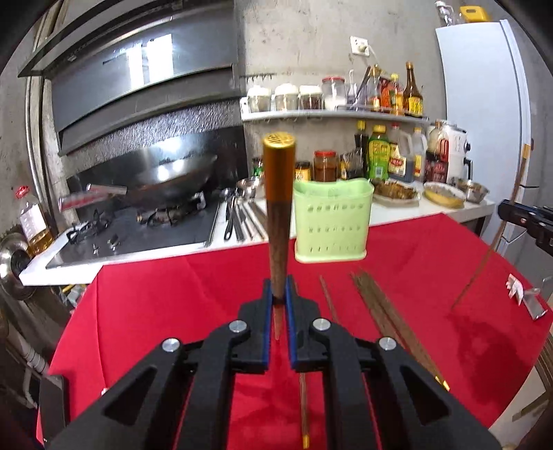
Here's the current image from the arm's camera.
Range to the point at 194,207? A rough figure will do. 0.65 metres
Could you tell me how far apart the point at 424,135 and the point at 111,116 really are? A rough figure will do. 1.35 metres
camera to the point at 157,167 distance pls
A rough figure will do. 0.71 metres
